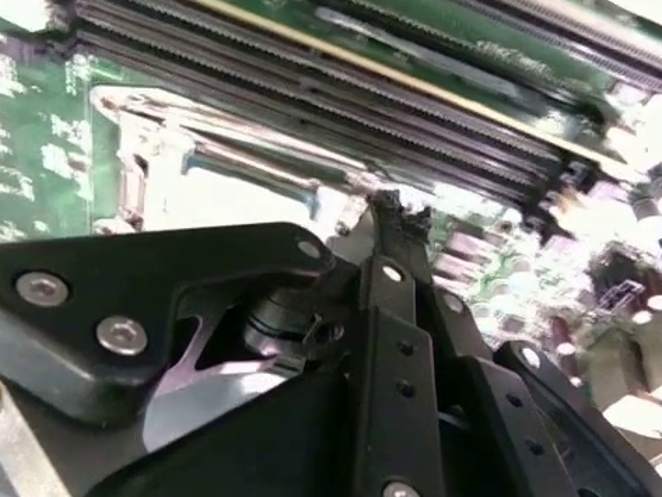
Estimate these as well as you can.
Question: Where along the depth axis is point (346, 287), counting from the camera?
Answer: 12.1 centimetres

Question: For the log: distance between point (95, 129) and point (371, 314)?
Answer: 12.2 centimetres

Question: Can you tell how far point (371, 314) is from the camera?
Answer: 9.5 centimetres

